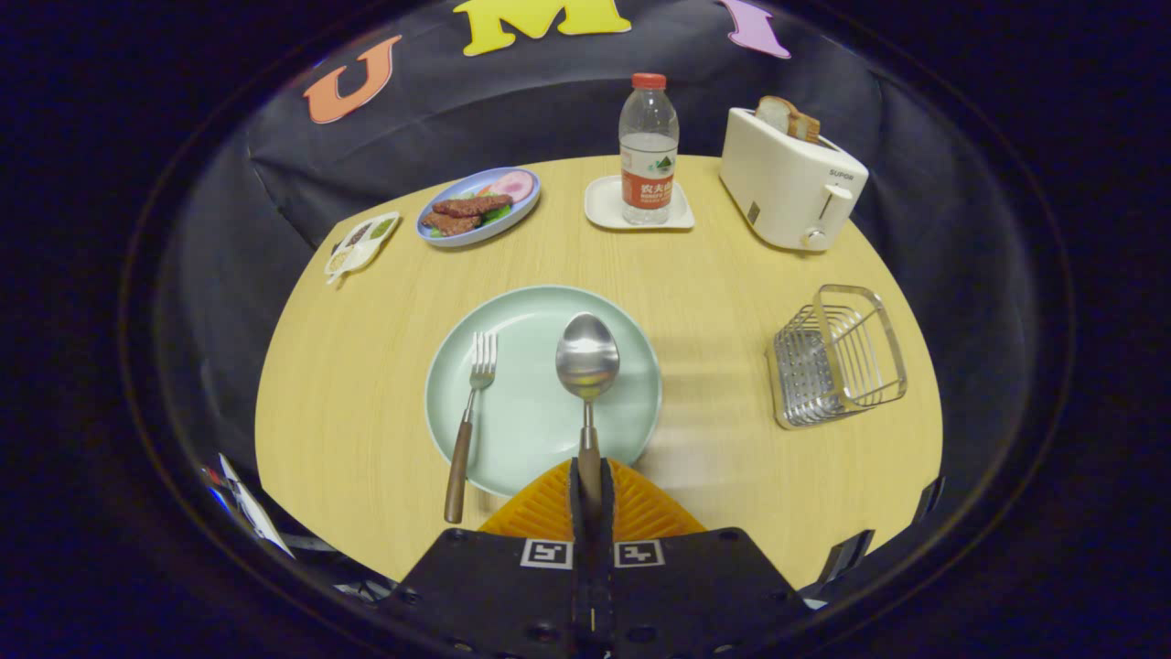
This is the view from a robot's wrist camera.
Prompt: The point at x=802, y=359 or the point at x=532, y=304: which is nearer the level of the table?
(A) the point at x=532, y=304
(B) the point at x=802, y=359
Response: A

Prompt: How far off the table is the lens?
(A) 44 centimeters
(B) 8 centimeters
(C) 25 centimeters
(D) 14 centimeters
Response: C

